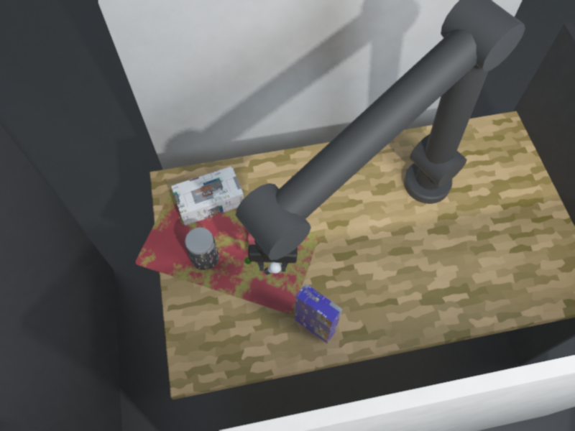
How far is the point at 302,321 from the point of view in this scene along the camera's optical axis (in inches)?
50.41

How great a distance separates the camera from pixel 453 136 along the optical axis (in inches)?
48.11

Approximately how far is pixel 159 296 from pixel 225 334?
2.598 ft

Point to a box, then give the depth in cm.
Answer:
(317, 313), 115.4 cm

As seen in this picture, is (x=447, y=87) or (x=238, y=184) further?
(x=238, y=184)

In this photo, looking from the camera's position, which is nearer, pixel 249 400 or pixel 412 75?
pixel 412 75

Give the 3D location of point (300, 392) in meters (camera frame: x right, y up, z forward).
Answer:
(0.044, -0.619, 1.856)

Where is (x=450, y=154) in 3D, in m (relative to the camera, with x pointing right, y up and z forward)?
(0.397, 0.150, 1.296)

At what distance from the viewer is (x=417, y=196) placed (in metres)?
1.456

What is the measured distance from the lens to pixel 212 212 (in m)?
1.441

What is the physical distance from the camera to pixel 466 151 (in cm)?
155.5

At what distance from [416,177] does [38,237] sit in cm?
101.4

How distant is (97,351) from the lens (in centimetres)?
168.3

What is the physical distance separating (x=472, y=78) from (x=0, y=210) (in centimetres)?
103.6

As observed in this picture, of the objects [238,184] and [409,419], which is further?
[238,184]

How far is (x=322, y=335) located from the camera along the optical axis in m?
1.260

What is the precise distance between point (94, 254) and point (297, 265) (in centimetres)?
83.0

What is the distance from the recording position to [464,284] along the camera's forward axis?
136.3 centimetres

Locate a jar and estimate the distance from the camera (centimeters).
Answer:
[202, 248], 128.6 centimeters
